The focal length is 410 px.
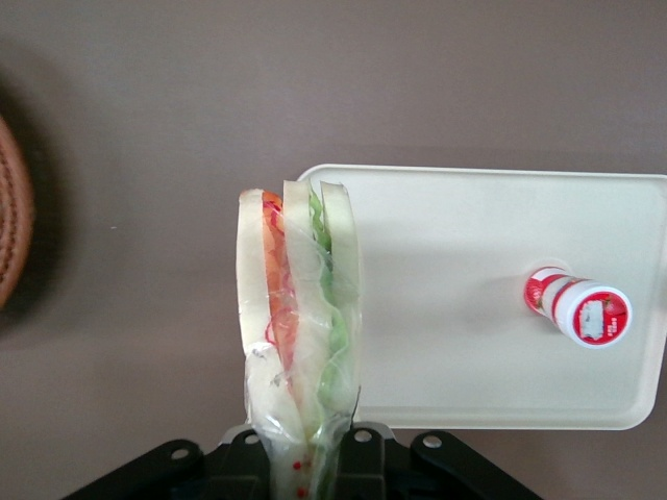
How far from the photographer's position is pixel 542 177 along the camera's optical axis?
0.381 metres

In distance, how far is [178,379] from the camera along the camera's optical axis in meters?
0.413

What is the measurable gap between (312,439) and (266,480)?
0.066 feet

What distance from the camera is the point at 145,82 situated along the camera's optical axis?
1.186 ft

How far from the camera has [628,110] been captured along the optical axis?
14.71 inches

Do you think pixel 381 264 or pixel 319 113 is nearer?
pixel 319 113

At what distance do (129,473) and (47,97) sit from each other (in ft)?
1.273

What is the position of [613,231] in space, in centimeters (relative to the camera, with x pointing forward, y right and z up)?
(39.2, 27.0, 2.4)

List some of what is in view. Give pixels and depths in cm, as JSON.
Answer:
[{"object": "sandwich", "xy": [301, 311], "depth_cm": 14.1}]

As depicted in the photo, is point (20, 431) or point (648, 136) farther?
point (20, 431)

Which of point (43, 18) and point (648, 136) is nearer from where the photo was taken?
point (43, 18)

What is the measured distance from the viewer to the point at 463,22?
0.357 meters

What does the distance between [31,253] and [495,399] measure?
0.485 metres

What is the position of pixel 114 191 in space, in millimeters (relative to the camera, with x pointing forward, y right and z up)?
(377, -209, 61)

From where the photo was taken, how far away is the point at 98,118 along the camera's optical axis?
0.365 meters

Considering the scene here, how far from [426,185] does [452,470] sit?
0.312 m

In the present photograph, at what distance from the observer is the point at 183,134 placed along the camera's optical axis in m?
0.370

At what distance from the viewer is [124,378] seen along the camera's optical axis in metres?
0.412
